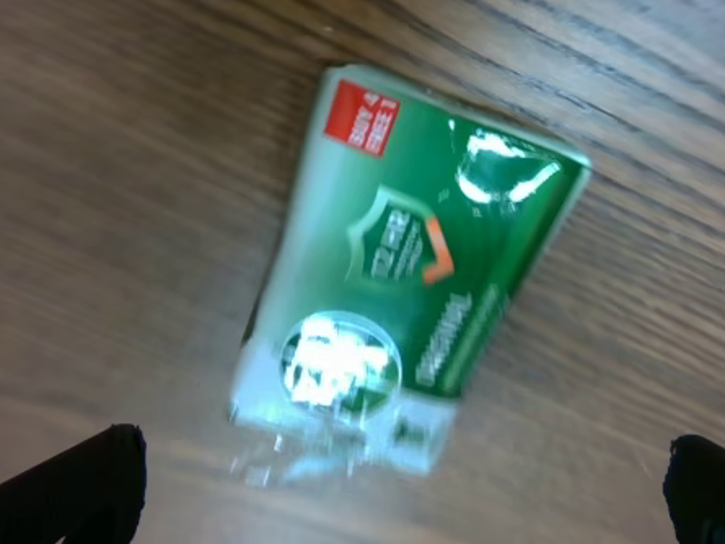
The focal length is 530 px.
Camera-to-spot at (62, 49) range, in inches? A rough figure will do. Just the number. Answer: 5
Which sits closer to the camera, the spot at (434, 214) or the spot at (254, 96), in this frame? Answer: spot at (434, 214)
Depth of the spot at (147, 355) from the viewer, in inches? A rough figure will do. Just the number. Answer: 6
